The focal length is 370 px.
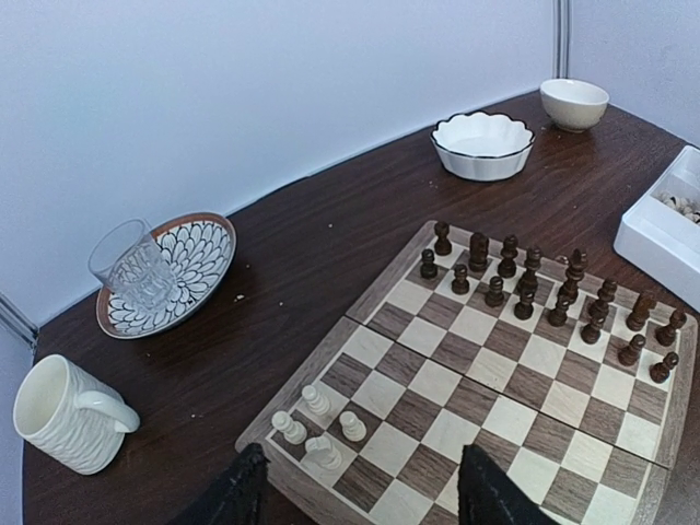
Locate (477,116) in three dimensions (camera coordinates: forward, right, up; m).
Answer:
(0.494, 0.173, 0.232)

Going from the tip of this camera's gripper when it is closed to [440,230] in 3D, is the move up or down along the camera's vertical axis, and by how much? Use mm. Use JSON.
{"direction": "up", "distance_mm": 91}

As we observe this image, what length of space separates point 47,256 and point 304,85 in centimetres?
47.4

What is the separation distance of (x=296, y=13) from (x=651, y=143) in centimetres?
58.6

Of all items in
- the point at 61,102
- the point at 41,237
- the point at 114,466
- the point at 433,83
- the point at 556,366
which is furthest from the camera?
the point at 433,83

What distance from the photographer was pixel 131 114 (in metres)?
0.393

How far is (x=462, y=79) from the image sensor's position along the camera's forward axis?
1.940 ft

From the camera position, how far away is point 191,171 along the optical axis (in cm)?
48.1

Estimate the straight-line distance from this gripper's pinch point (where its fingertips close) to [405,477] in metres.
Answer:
0.147

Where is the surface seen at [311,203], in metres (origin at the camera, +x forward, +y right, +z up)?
(0.490, -0.067, 0.094)

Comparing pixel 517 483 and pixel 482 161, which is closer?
pixel 517 483

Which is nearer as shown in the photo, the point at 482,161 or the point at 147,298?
the point at 147,298

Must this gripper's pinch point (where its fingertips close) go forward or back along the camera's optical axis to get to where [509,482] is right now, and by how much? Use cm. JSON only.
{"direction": "back", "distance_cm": 2.3}

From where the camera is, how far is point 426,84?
22.40 inches

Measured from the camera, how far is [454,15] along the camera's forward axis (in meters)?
0.508

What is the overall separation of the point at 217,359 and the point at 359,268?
174mm

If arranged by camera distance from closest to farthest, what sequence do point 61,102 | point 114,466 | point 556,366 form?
point 556,366
point 114,466
point 61,102

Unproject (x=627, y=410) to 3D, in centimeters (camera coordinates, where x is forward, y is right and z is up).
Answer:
(20.1, 18.8, -9.7)

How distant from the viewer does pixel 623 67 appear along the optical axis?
1.751ft

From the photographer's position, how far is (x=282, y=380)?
31.1 cm

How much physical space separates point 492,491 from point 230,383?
298mm

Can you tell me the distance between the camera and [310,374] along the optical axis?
281 millimetres

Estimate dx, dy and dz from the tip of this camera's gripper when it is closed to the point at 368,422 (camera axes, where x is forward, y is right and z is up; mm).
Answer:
(152, 4, -52)

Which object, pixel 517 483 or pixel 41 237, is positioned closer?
pixel 517 483

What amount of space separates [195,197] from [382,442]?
44.2 cm

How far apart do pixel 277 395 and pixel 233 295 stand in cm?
16.3

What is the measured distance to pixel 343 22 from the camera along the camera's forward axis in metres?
0.450
